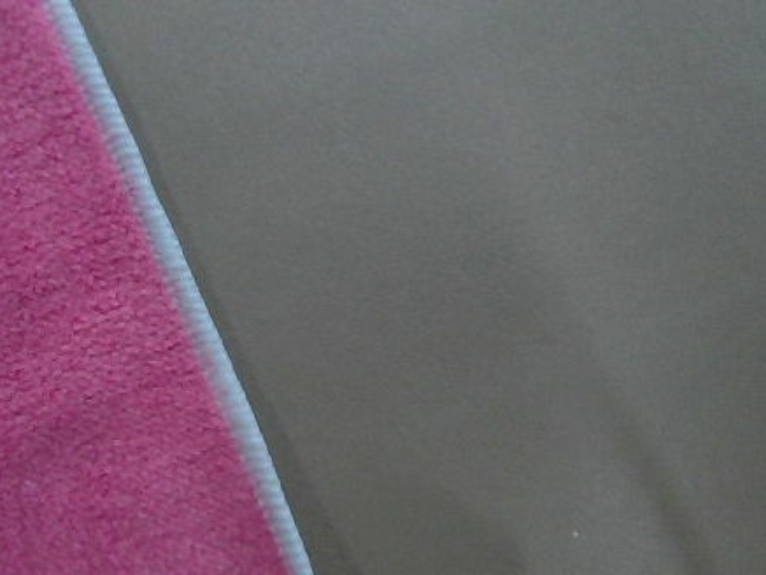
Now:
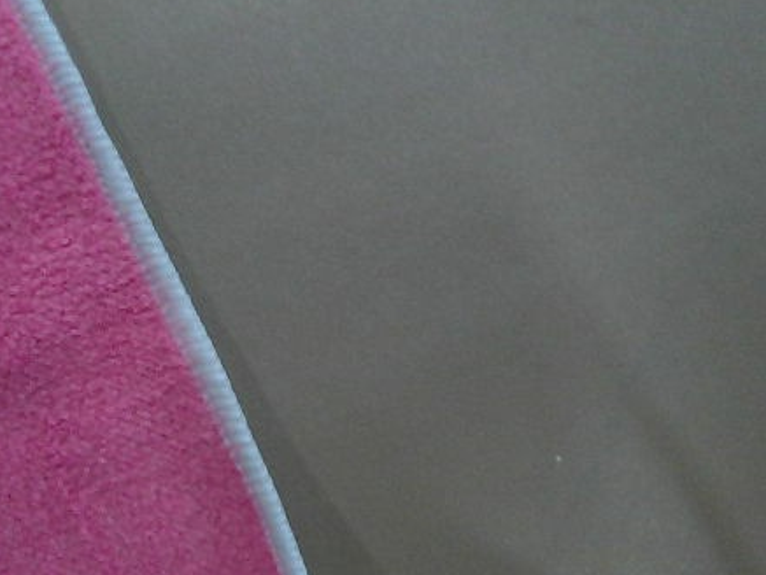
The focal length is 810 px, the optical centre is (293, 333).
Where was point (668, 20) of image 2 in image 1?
[702, 119]
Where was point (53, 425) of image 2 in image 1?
[96, 478]
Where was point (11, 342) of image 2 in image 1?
[60, 397]
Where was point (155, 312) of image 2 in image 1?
[198, 375]
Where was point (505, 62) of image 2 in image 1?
[543, 152]
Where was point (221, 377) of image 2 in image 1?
[258, 441]
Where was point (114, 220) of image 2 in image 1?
[163, 285]
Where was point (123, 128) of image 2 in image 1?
[176, 198]
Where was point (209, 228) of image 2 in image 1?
[253, 297]
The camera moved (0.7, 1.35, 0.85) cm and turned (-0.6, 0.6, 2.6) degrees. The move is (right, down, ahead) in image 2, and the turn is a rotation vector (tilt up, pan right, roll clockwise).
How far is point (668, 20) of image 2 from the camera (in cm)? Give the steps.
Same point in image 1: (702, 119)
Lens distortion: small
Corrected for the turn = (702, 119) rotated by (0.6, -0.6, -2.6) degrees = (682, 93)
Shift in y = 93 - 20 = 73 px
Pixels from centre = 93 - 333 = -240 px
Depth = (focal length * move down - pixels from centre * move ahead) / shift = (810 * 1.35 - (-240) * 0.85) / 73 = (1093.5 - (-204)) / 73 = 1297.5 / 73 = 17.8 cm
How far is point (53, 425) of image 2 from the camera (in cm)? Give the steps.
Same point in image 1: (96, 478)
Lens distortion: small
Corrected for the turn = (96, 478) rotated by (0.6, -0.6, -2.6) degrees = (94, 479)
Shift in y = 479 - 425 = 54 px
Pixels from centre = 479 - 333 = 146 px
Depth = (focal length * move down - pixels from centre * move ahead) / shift = (810 * 1.35 - 146 * 0.85) / 54 = (1093.5 - 124.1) / 54 = 969.4 / 54 = 18.0 cm
